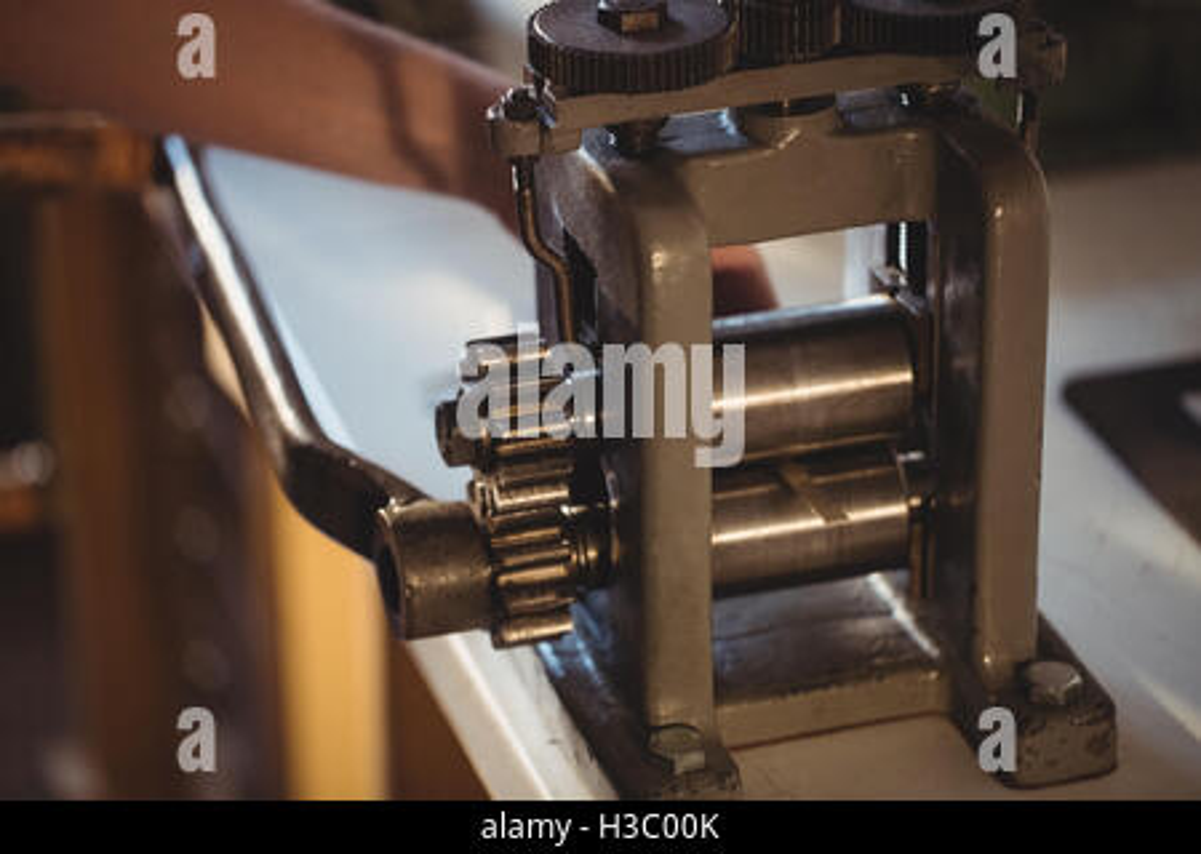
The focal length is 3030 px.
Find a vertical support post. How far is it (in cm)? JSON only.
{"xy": [991, 388], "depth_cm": 90.0}
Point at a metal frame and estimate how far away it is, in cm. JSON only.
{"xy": [975, 444], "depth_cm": 91.1}
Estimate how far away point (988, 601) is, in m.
0.927
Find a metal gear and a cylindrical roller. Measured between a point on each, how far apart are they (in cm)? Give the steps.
Metal gear: at (521, 503), depth ≈ 91.9 cm
Cylindrical roller: at (780, 382), depth ≈ 91.4 cm
Gap across the image ≈ 8.6 cm
Depth gap = 91.9 - 91.4 = 0.5 cm
Distance = √(gap across the image² + depth gap²) = √(8.6² + 0.5²) = 8.6 cm
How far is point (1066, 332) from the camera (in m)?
1.173
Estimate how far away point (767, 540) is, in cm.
92.6
